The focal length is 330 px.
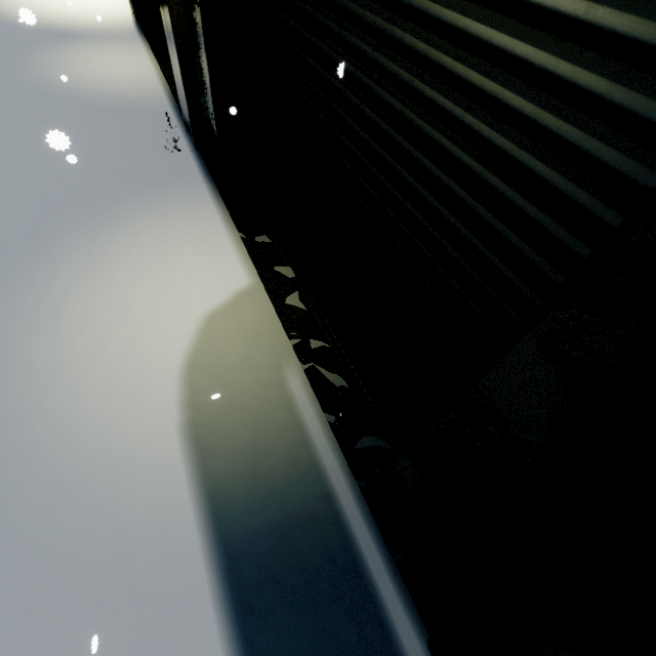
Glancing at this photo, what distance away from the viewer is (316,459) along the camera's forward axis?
2.87 metres

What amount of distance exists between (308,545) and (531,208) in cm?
262

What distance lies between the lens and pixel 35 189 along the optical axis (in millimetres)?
4602

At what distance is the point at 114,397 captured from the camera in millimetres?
2988

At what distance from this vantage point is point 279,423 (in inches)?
119

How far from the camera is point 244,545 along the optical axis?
2.44 m

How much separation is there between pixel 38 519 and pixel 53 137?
300 centimetres

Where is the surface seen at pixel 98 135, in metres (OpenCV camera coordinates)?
(-3.94, -3.30, 5.64)

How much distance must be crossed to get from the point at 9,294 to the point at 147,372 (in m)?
1.86

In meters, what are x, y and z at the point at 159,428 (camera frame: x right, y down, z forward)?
(-1.48, 0.88, 2.87)

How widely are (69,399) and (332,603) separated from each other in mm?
2752

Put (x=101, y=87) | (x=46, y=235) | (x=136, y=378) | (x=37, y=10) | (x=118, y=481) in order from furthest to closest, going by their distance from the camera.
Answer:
(x=37, y=10)
(x=101, y=87)
(x=46, y=235)
(x=136, y=378)
(x=118, y=481)

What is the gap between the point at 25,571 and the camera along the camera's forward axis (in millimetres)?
2209

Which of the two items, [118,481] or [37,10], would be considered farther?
[37,10]

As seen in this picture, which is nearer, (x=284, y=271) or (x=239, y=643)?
(x=239, y=643)

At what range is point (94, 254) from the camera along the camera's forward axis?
3994 mm

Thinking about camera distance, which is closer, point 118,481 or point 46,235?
point 118,481

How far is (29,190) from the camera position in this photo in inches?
180

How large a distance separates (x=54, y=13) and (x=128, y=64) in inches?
169

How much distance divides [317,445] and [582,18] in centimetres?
293

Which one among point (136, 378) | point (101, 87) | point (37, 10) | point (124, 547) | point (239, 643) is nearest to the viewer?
point (239, 643)

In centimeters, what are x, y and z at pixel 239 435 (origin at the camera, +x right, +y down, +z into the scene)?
(-79, 95, 291)

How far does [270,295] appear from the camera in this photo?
13.5ft
